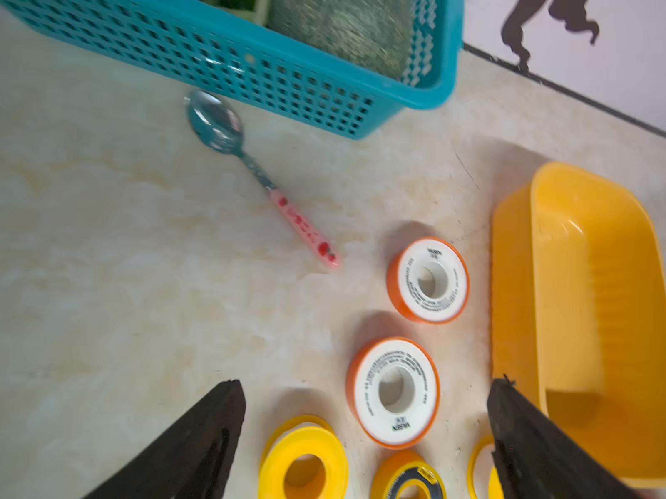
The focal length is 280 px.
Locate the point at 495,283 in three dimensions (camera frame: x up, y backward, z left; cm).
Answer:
(-3.0, -25.6, -15.7)

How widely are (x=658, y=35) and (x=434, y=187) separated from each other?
1.296 ft

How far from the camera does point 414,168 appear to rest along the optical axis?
0.279 m

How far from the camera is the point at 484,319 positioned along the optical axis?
0.844 ft

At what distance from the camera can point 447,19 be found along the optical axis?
190 millimetres

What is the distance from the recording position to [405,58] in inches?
7.88

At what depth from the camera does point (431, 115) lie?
0.981 feet

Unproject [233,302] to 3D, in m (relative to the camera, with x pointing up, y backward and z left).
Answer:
(-0.037, -0.218, 0.073)

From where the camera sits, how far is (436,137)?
0.294 m

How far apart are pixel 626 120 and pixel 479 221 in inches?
14.14

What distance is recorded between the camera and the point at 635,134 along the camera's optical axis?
0.380 m

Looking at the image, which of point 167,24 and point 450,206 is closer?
point 167,24

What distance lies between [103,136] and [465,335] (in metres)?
0.335

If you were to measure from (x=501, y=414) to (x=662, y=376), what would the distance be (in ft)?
0.925

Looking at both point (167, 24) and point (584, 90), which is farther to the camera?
point (584, 90)

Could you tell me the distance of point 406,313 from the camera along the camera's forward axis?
231mm

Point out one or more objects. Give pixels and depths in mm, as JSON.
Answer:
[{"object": "pink-handled spoon", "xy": [259, 173], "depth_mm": 239}, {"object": "orange-and-white roll", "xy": [394, 391], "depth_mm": 228}]

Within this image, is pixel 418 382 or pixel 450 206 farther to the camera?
pixel 450 206
